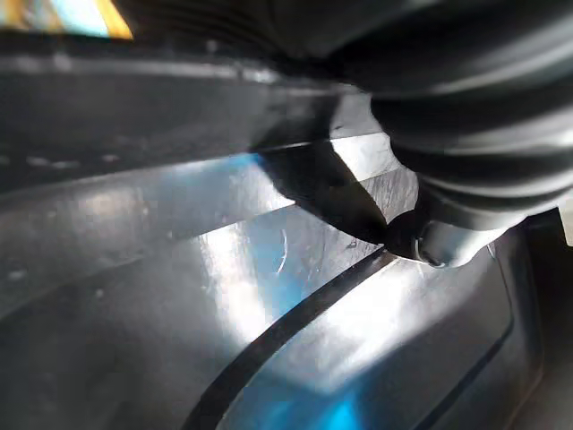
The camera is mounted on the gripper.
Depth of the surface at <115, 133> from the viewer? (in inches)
The surface at <115, 133> sits about 2.6 in away.
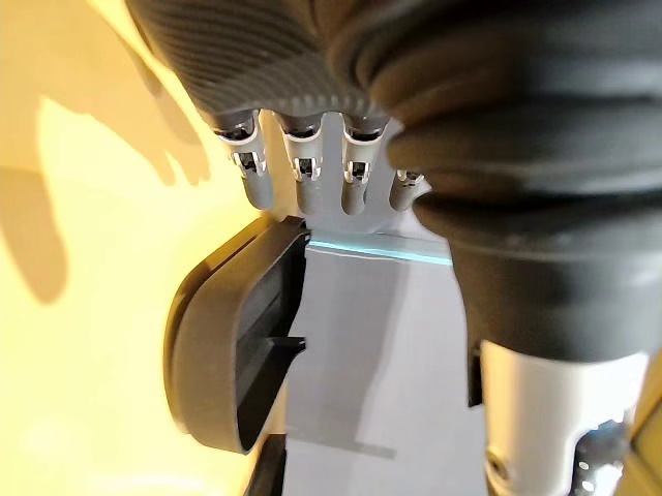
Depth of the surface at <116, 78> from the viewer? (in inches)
The surface at <116, 78> sits about 4.5 in away.
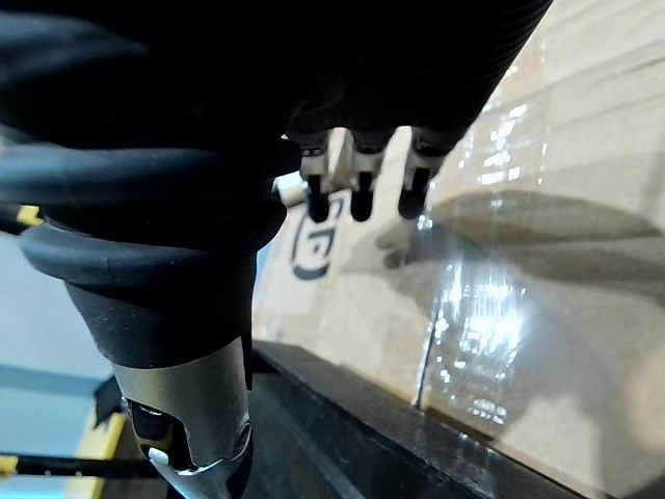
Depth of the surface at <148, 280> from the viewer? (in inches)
The surface at <148, 280> sits about 2.0 in away.
